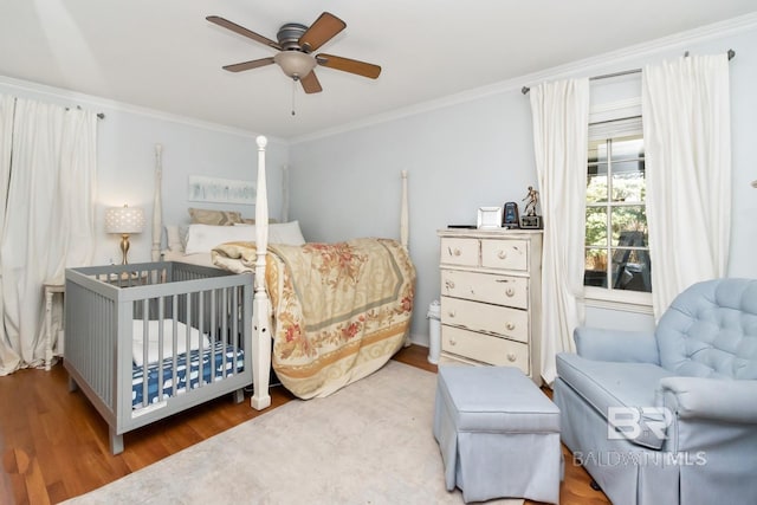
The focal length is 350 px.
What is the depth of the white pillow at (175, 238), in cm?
354.9
